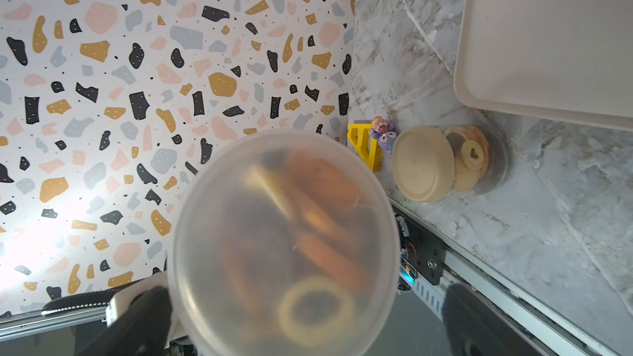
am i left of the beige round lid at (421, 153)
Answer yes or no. Yes
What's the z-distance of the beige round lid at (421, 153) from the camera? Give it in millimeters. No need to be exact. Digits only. 311
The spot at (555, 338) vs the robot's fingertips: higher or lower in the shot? Lower
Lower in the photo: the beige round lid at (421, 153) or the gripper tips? The gripper tips
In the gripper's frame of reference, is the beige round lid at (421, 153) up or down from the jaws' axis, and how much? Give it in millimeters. 63 down
